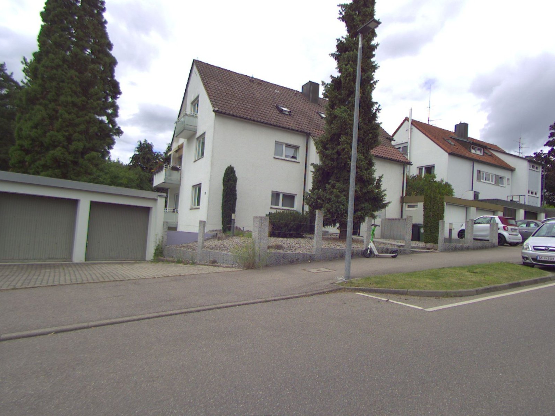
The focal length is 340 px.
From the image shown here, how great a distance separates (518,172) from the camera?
1404 inches

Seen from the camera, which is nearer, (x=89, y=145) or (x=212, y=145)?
(x=212, y=145)

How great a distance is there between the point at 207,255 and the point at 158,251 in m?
3.20

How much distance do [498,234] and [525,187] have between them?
73.1 feet

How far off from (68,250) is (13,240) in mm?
1622

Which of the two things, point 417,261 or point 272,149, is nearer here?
point 417,261

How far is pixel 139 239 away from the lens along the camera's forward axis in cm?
1366

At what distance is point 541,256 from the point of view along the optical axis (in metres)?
10.9

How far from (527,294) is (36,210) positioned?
45.5 feet

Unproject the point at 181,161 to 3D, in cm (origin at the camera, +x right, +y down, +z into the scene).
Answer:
(-645, -300, 2264)

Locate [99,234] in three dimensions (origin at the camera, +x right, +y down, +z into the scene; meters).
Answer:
(-6.69, 0.94, 12.55)

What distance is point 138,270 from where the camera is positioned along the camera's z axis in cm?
900

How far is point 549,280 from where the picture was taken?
8.74m

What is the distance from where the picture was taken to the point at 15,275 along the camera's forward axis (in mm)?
7731

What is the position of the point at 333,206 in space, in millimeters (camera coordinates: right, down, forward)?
(2228, -39, 13779)

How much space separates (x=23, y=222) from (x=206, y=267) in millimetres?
6490

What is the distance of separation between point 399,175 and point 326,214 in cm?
1126

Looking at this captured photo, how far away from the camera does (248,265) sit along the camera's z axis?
9675mm

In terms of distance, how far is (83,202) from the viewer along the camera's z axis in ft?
39.1

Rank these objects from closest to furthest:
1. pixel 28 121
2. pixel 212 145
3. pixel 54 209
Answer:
pixel 54 209 → pixel 212 145 → pixel 28 121

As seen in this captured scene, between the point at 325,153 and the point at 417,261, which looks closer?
the point at 417,261

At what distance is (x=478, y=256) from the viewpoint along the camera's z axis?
12.6 m

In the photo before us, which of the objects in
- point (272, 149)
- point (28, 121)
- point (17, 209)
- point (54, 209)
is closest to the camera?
point (17, 209)
